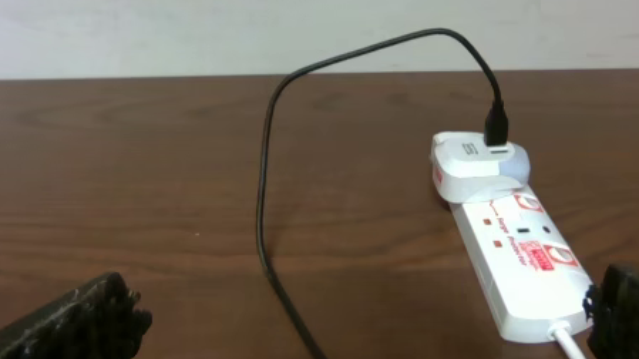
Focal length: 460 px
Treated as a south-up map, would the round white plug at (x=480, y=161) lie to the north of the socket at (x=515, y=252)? no
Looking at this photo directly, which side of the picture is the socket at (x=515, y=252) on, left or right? right
